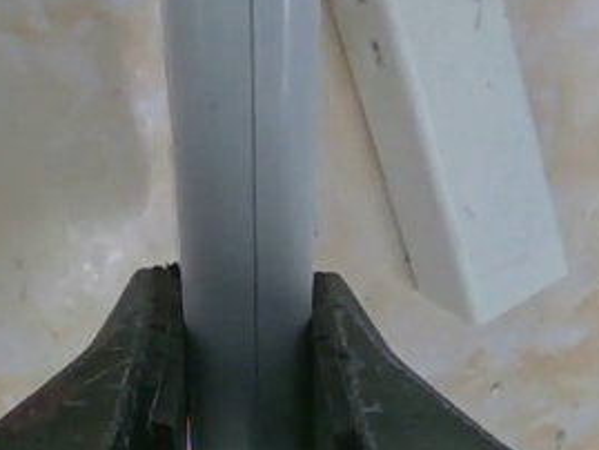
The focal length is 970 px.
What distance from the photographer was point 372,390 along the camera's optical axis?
0.097m

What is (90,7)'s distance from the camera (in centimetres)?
18.9

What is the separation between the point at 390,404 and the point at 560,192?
0.174m

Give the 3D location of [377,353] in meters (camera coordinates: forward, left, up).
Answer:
(0.109, -0.009, -0.014)

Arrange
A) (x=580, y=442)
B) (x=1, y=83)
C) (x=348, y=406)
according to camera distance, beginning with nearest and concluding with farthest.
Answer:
(x=348, y=406) < (x=1, y=83) < (x=580, y=442)

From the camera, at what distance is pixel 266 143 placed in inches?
4.04

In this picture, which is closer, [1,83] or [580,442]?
[1,83]

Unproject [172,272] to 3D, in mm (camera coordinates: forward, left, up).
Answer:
(136, 18, -7)

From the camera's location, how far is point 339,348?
10.8 centimetres

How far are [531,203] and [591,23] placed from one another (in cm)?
5.8

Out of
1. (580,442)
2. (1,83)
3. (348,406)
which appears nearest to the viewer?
(348,406)

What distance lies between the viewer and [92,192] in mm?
199

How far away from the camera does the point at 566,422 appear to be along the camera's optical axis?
27.6 cm

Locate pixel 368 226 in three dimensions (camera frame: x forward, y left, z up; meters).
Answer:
(0.230, -0.016, 0.000)

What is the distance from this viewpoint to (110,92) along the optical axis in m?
0.195

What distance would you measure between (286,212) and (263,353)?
19mm

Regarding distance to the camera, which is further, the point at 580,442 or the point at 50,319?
the point at 580,442

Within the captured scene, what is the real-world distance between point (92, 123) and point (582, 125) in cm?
12.9

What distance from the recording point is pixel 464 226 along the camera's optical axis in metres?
0.212

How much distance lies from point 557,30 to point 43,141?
0.428 ft

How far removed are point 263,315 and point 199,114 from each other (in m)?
0.026

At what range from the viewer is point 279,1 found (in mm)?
95
